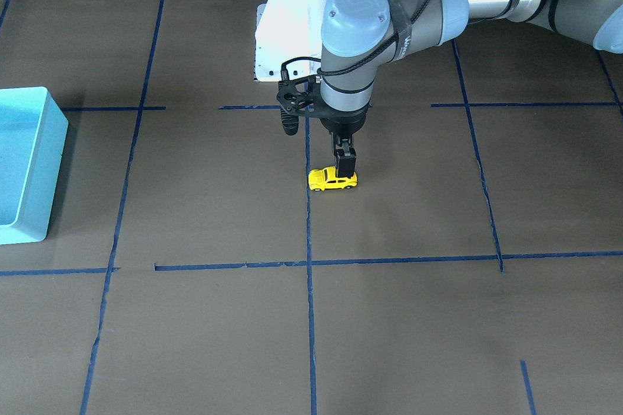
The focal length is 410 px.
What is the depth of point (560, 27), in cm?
72.2
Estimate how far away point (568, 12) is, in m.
0.69
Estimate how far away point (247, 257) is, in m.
0.83
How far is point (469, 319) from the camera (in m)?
0.81
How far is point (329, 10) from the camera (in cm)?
45.4
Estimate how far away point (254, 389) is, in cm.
73.1
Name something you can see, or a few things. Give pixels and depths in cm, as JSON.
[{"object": "turquoise plastic storage bin", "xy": [12, 140], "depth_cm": 91.8}]
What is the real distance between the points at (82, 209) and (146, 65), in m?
0.40
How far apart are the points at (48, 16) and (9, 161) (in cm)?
45.3
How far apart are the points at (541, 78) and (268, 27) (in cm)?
71.9
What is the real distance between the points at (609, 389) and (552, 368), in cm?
10.7
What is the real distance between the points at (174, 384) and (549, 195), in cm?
87.3
